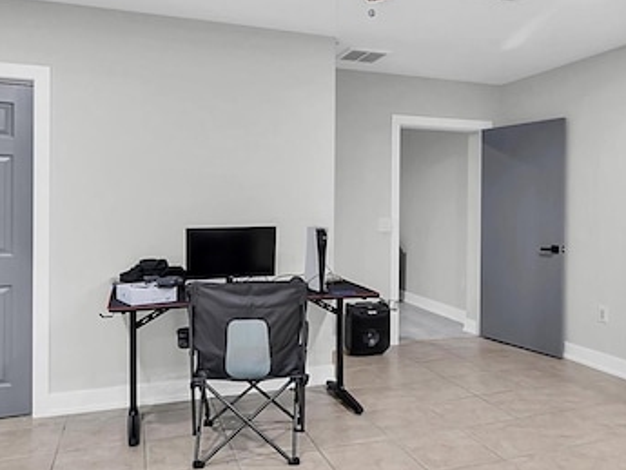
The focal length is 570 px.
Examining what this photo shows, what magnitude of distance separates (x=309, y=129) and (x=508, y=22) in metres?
1.61

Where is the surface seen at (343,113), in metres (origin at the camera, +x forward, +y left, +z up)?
(5.33, -0.30, 1.15)

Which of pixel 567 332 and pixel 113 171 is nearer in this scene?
pixel 113 171

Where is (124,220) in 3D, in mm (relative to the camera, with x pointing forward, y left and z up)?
(3904, 1251, 104)

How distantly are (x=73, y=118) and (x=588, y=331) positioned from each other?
4.33m

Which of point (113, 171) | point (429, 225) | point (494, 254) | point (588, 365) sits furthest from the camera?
point (429, 225)

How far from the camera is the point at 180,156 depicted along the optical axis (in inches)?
157

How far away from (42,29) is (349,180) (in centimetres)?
277

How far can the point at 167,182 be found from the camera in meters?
3.98

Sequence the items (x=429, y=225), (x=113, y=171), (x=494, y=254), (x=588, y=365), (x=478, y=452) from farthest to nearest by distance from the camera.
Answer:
(x=429, y=225)
(x=494, y=254)
(x=588, y=365)
(x=113, y=171)
(x=478, y=452)

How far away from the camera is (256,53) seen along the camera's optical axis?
163 inches

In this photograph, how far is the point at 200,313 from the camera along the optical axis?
10.3 feet

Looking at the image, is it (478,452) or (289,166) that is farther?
(289,166)

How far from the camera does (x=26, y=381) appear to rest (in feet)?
12.5

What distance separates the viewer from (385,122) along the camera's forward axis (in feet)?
17.9

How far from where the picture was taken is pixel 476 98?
5814mm

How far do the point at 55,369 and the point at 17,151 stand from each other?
4.62 feet

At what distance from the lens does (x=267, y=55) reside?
4.16 m

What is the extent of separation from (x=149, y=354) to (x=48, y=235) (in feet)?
3.37

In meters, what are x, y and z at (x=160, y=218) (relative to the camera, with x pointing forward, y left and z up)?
(3.98, 1.03, 0.12)

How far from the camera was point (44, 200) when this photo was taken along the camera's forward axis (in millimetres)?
3736

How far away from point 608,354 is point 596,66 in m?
2.39

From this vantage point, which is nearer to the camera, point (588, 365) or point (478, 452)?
point (478, 452)
